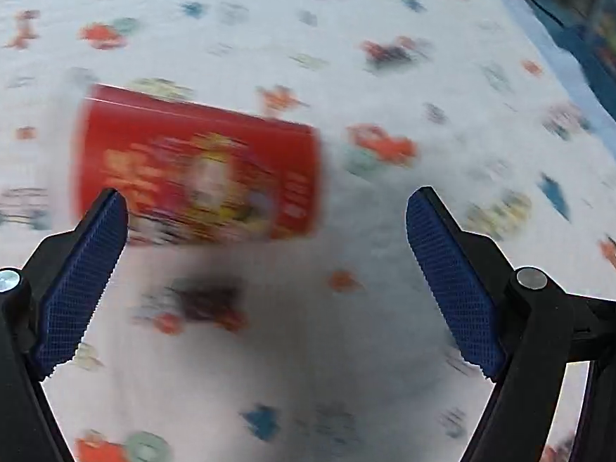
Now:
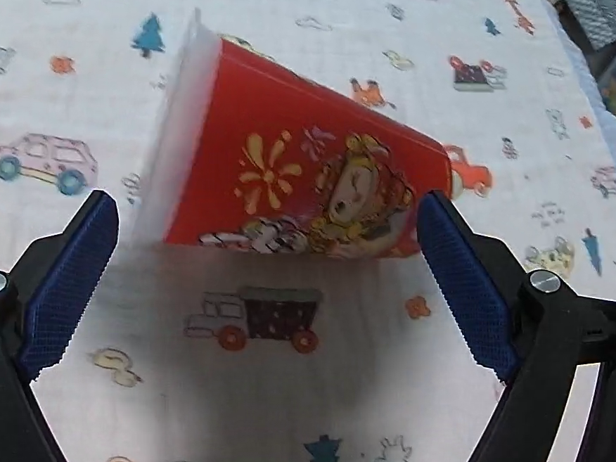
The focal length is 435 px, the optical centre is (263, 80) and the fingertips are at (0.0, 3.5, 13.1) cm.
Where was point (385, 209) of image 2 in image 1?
[246, 193]
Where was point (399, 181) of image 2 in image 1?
[253, 166]
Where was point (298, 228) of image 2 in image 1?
[173, 218]
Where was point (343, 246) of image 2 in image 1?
[223, 229]
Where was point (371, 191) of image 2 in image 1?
[228, 179]
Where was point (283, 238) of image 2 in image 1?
[169, 229]
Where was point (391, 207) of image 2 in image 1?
[250, 189]
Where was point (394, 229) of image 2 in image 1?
[266, 209]
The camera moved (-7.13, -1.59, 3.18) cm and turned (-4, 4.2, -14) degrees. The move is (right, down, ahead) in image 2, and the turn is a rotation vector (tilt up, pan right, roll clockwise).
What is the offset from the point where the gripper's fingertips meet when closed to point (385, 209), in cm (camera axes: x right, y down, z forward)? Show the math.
Match in image 1: (246, 193)
Lens distortion: small
With the camera's turn undone = (246, 193) rotated by (4, -4.2, 14) degrees = (192, 151)
Disparity in x = 192 - 385 = -193 px
Pixels from centre = 192 - 263 = -71 px
Depth = (focal length × move right - pixels from centre × move ahead) / disparity = (435 × (-7.13) - (-71) × 3.18) / (-193) = (-3101.55 - (-225.78)) / (-193) = -2875.77 / (-193) = 14.9 cm
Right of the camera ≈ 4.4 cm
Down from the camera ≈ 4.7 cm
From the fingertips = (right, down, depth) - fingertips = (4.4, 4.7, 14.9) - (0.0, 3.5, 13.1) = (4.4, 1.2, 1.8) cm
Between the fingers? maybe
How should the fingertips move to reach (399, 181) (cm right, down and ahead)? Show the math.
Match in image 1: (253, 166)
Lens distortion: small
With the camera's turn undone = (253, 166) rotated by (4, -4.2, 14) degrees = (205, 127)
Disparity in x = 205 - 399 = -194 px
Pixels from centre = 205 - 263 = -58 px
Depth = (focal length × move right - pixels from centre × move ahead) / disparity = (435 × (-7.13) - (-58) × 3.18) / (-194) = (-3101.55 - (-184.44)) / (-194) = -2917.11 / (-194) = 15.0 cm
Right of the camera ≈ 5.0 cm
Down from the camera ≈ 3.7 cm
From the fingertips = (right, down, depth) - fingertips = (5.0, 3.7, 15.0) - (0.0, 3.5, 13.1) = (5.0, 0.2, 1.9) cm
Between the fingers? no
